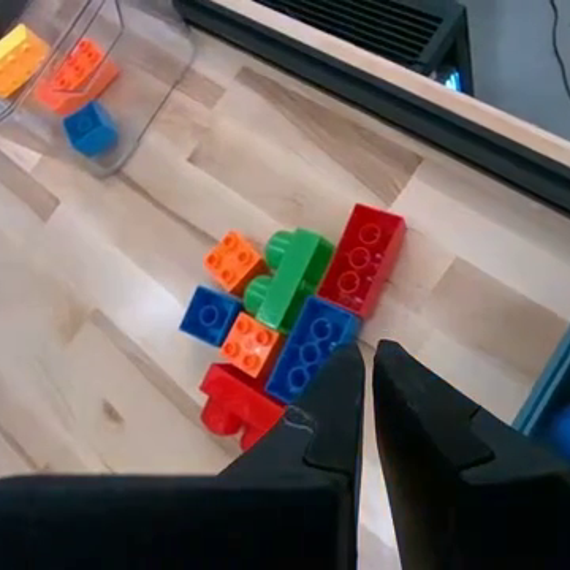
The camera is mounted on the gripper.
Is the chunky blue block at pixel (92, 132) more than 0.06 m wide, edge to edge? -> No
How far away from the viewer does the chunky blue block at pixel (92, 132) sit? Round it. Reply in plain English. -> Somewhere near 0.40 m.
